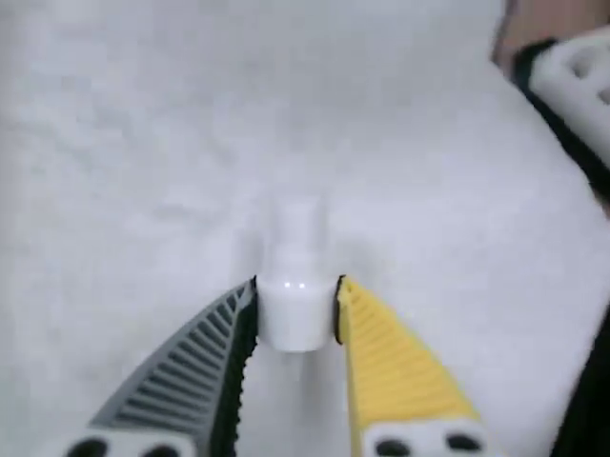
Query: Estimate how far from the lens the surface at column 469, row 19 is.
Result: 0.138 m.
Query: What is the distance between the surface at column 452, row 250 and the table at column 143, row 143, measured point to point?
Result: 0.114 m.
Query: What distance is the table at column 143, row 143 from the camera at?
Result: 0.154 m.
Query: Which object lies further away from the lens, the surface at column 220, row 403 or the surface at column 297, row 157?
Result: The surface at column 297, row 157.
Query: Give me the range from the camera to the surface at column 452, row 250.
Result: 0.145 m.
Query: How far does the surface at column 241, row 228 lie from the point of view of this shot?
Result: 0.152 m.
